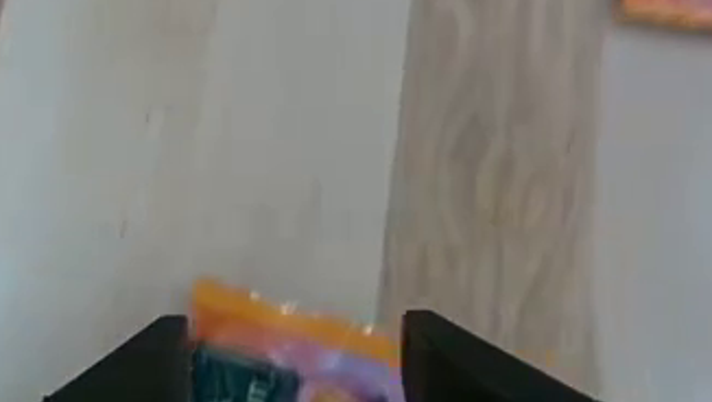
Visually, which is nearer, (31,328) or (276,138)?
(31,328)

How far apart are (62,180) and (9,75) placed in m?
0.03

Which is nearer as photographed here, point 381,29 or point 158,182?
point 158,182

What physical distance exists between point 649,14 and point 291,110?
3.57 inches

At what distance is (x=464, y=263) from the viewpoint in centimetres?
15.3

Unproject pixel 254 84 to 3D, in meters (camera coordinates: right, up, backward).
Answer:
(-0.022, 0.025, -0.150)

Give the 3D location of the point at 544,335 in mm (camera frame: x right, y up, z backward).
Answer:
(38, -28, -154)

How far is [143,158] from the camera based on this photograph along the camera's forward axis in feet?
0.46

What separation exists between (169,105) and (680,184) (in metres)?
0.12

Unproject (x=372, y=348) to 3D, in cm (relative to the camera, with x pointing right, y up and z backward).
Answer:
(0.3, -2.9, -14.1)

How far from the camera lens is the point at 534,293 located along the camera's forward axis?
156 mm

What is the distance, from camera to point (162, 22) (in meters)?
0.15

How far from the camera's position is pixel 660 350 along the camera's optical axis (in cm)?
16.1

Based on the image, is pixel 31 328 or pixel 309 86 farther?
pixel 309 86

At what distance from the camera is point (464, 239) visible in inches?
6.10

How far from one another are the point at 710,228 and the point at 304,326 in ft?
0.32

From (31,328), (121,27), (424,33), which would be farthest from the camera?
(424,33)

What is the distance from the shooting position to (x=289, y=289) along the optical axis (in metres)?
0.14

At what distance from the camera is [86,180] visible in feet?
0.44

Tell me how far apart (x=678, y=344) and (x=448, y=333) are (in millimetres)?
85

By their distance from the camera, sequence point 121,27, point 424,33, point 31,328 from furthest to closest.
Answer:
point 424,33 > point 121,27 > point 31,328

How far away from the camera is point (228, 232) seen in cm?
14.0

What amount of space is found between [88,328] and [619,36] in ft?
0.45
